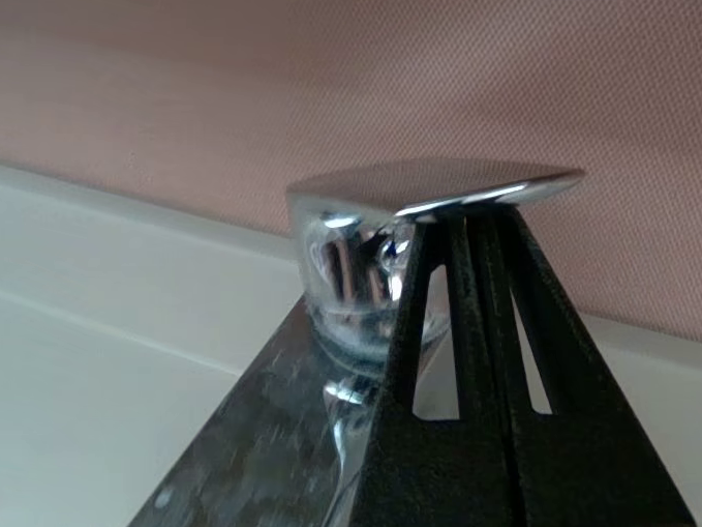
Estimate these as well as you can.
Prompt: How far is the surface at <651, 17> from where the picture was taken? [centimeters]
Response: 17.3 cm.

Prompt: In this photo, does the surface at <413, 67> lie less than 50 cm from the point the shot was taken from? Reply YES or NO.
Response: YES.

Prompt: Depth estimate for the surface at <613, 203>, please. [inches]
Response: 8.1 in.

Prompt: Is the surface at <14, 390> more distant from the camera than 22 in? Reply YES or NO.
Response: NO.

